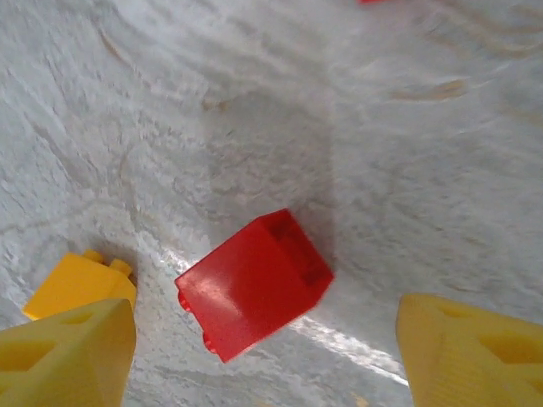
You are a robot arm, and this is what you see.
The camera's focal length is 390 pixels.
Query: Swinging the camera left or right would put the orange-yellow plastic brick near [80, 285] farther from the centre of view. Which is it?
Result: right
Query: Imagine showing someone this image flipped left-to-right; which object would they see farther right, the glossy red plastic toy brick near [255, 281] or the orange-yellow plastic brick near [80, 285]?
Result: the orange-yellow plastic brick
